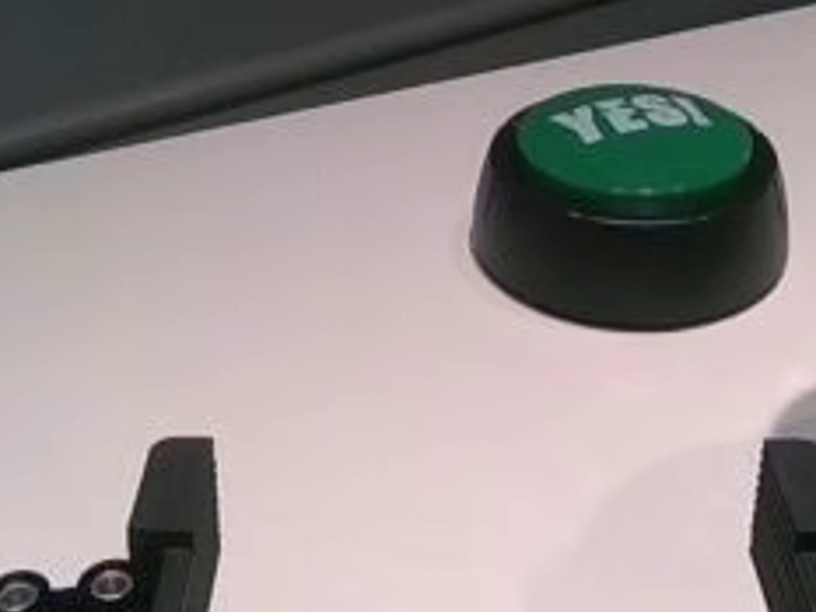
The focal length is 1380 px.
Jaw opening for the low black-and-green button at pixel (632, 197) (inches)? 3.1 inches
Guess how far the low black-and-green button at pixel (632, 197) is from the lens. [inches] 13.3 inches
